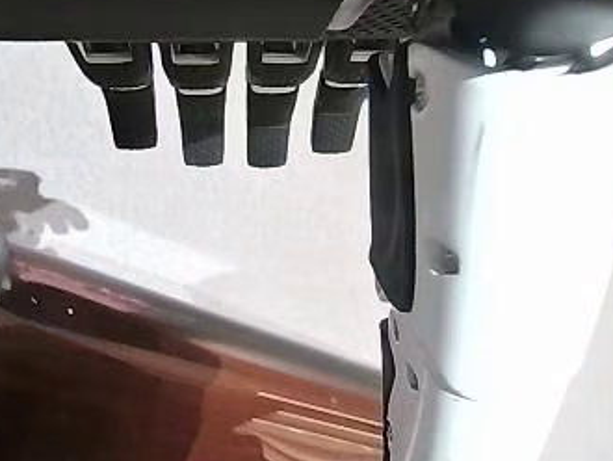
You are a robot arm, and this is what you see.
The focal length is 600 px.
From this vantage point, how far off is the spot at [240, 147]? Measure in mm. Roughly 735 mm.
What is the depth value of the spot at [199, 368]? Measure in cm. 27.8 cm from the camera.
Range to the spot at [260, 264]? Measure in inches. It's 29.3 in away.
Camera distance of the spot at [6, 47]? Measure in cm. Roughly 55.4 cm from the viewpoint.
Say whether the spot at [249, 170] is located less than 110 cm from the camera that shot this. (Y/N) Y.
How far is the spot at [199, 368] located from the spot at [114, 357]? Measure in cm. 4.4 cm
